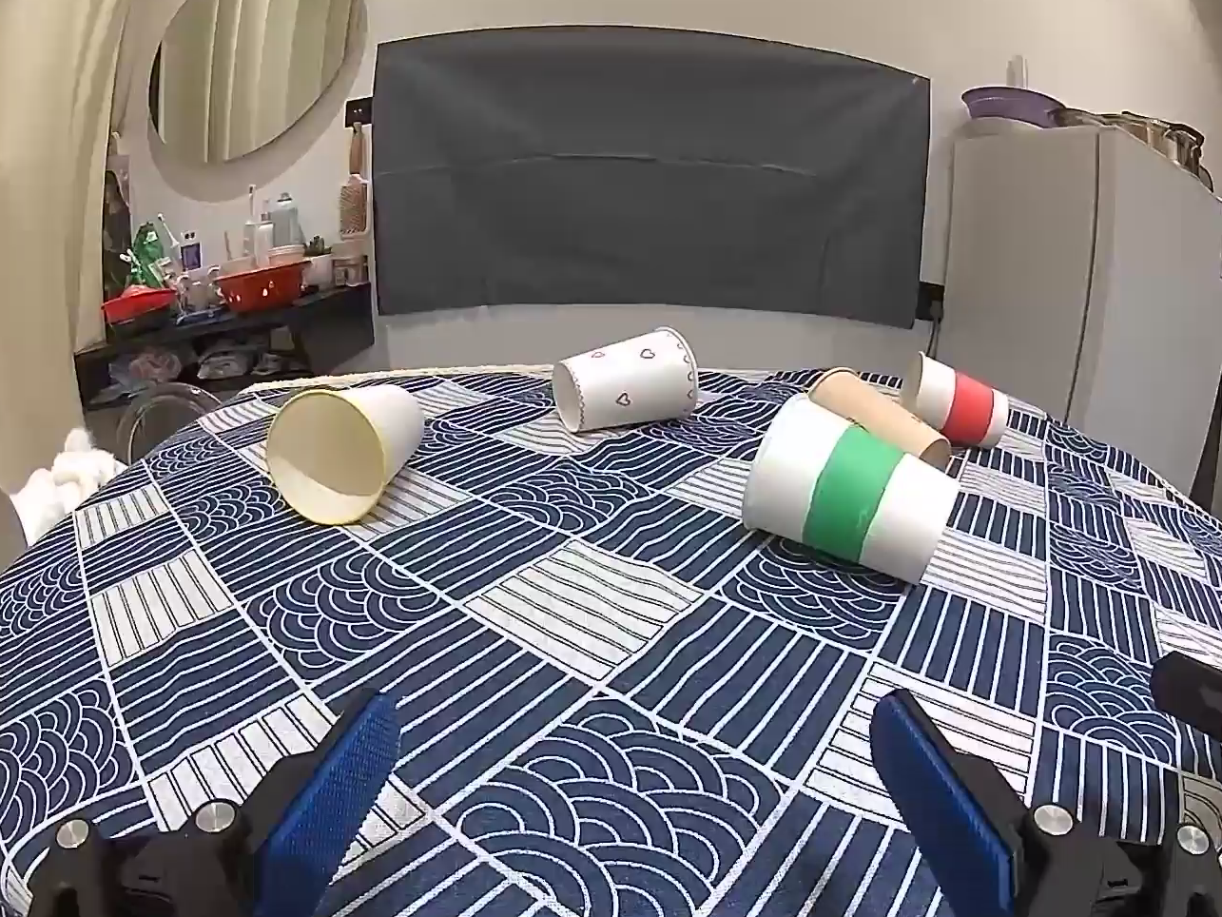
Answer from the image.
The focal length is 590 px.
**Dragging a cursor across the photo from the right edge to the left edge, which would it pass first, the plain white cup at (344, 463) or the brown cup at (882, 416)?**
the brown cup

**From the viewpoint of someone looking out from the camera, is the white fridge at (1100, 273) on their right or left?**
right

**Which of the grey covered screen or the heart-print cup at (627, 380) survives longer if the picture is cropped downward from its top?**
the heart-print cup

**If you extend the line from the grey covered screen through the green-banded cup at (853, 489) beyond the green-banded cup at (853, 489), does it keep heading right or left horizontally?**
right

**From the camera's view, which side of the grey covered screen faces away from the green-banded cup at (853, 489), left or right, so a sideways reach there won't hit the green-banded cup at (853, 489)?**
left

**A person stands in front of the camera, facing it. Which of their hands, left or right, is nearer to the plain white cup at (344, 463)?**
right

